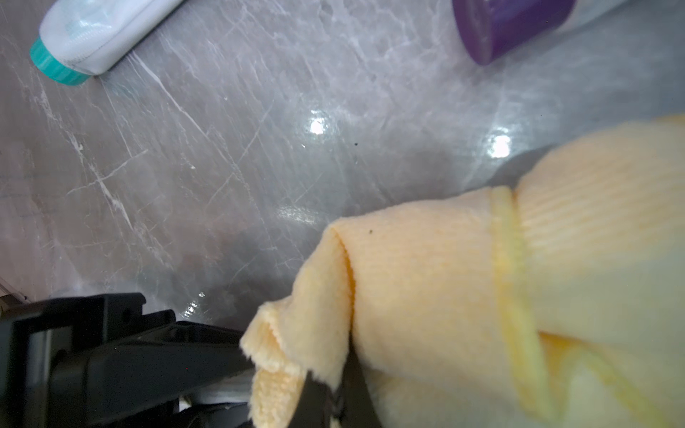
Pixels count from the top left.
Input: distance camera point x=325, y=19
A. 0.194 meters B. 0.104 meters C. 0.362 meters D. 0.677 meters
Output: B.
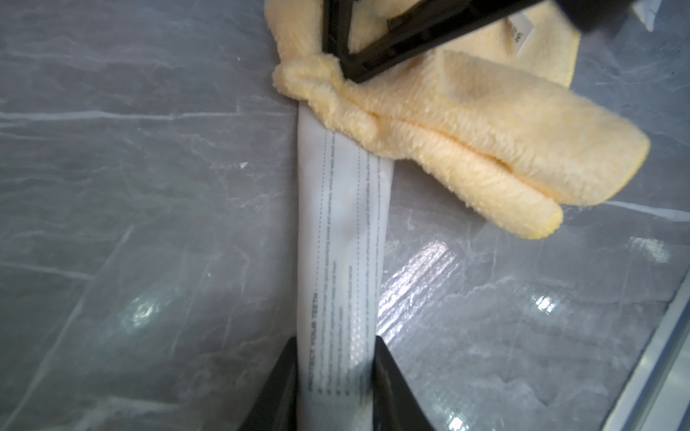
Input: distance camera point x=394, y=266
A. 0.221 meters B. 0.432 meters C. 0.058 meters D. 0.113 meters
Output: D.
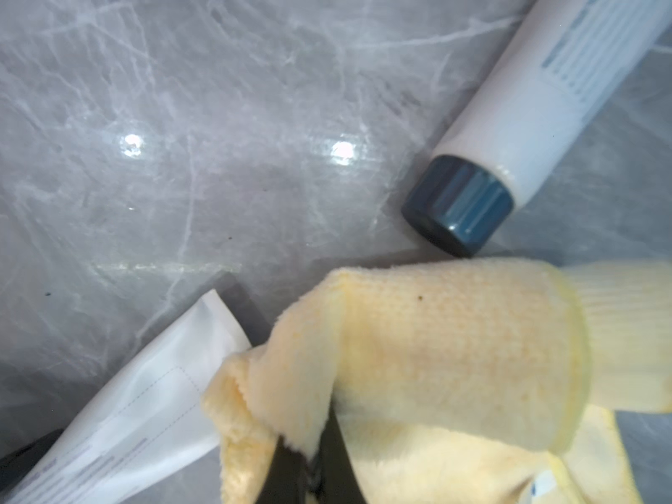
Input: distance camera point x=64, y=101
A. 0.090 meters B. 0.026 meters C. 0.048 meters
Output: A.
